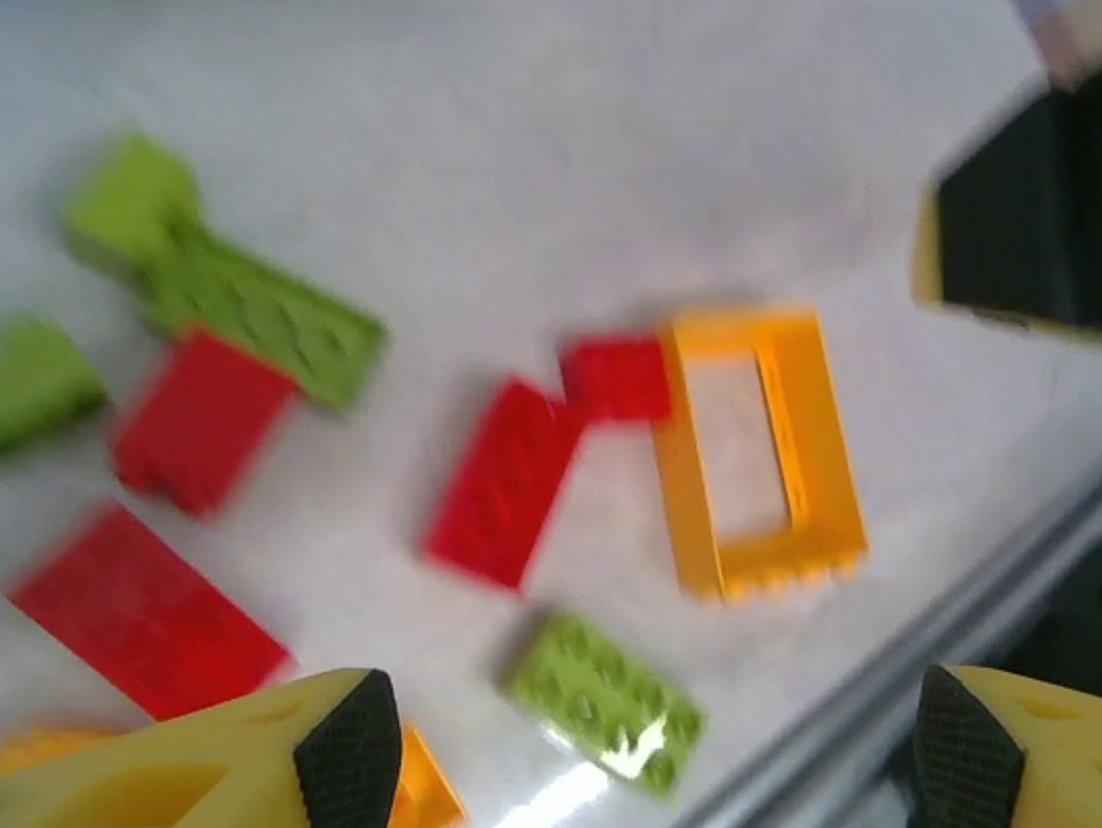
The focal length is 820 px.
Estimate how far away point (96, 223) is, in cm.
21.1
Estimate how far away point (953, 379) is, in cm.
39.1
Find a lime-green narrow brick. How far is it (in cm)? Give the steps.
Position in the image: (624, 714)
Endpoints: (580, 748), (639, 665)
Span in the image = √((639 - 580)² + (748 - 665)²) = 102 px
Physical span ≈ 3.2 cm
Depth = focal length × physical span / span in the image = 820 × 3.2 / 102 = 25.7 cm
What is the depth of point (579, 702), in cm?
25.9
